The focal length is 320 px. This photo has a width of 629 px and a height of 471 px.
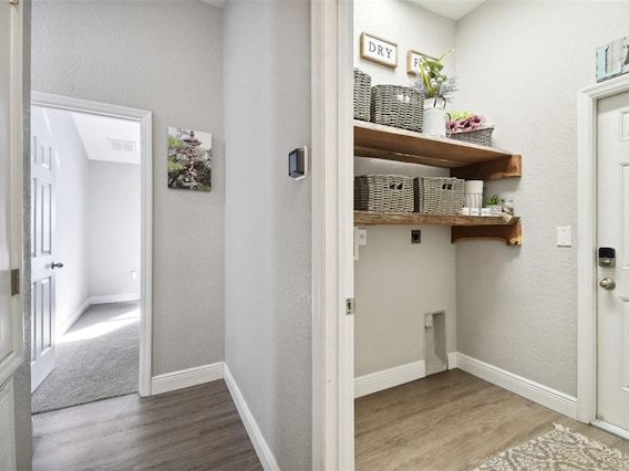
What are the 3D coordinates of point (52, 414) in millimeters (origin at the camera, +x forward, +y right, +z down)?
(2097, -1669, 1143)

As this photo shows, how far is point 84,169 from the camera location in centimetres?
498

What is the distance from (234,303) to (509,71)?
2.65m

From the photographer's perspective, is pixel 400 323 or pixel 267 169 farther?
pixel 400 323

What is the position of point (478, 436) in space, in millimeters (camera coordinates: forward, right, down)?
(1798, 944, 1150)

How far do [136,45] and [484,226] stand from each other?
2.90m

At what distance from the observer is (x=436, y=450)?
1697 millimetres

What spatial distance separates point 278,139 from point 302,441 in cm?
127

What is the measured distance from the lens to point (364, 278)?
7.51 feet

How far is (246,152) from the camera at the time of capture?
1984mm

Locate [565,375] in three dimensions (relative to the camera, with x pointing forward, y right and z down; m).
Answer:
(2.00, 1.61, 0.90)

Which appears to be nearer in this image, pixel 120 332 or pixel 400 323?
pixel 400 323

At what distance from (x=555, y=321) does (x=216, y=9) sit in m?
3.41

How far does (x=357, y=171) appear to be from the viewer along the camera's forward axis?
2233 mm

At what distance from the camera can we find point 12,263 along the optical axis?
1121mm

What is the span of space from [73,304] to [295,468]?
4307 mm

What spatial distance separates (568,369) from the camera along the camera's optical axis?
1.98 meters

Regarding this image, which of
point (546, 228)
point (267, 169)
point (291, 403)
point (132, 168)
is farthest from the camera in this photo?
point (132, 168)

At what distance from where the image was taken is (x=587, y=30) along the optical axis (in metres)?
1.91

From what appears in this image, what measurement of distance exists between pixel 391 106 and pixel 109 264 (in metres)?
5.43

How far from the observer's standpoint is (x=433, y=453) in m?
1.67

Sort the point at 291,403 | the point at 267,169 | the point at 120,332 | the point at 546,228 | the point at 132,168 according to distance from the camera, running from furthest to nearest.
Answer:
the point at 132,168, the point at 120,332, the point at 546,228, the point at 267,169, the point at 291,403

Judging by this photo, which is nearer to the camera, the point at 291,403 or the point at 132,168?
the point at 291,403
